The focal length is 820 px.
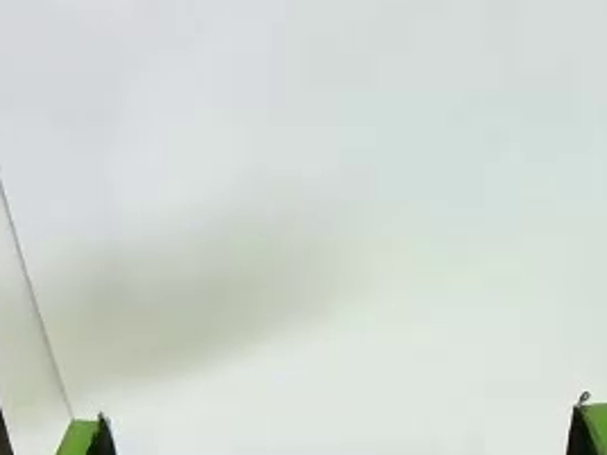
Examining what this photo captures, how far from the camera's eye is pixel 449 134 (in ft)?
0.69

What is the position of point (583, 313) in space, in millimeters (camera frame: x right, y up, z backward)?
(96, -31, -271)

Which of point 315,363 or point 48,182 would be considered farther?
point 315,363

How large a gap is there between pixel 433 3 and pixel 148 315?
100 mm

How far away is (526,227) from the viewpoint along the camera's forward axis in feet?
0.78

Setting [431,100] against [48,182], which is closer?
[48,182]

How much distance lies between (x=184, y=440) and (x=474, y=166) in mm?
104

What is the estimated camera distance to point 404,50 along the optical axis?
192mm

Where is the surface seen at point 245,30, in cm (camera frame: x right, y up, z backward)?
(-1.2, 4.1, -16.8)

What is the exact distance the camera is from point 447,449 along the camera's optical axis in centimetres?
25.6

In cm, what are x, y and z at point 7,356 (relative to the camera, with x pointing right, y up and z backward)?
(-6.2, -2.8, -16.5)

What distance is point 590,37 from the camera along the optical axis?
226 millimetres

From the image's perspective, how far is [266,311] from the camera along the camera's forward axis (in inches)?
7.73

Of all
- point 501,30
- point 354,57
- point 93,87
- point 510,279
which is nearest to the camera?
point 93,87

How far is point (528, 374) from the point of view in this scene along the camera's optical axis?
0.27 metres

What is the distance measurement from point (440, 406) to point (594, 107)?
0.10 m

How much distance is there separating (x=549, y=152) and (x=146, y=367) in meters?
0.13

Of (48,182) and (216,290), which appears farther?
(216,290)

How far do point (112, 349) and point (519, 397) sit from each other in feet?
0.49

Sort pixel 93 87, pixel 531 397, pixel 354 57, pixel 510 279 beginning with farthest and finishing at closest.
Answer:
pixel 531 397 → pixel 510 279 → pixel 354 57 → pixel 93 87

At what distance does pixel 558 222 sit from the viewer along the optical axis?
0.25 meters

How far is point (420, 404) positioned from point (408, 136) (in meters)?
0.09

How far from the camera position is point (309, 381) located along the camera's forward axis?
21.1 centimetres
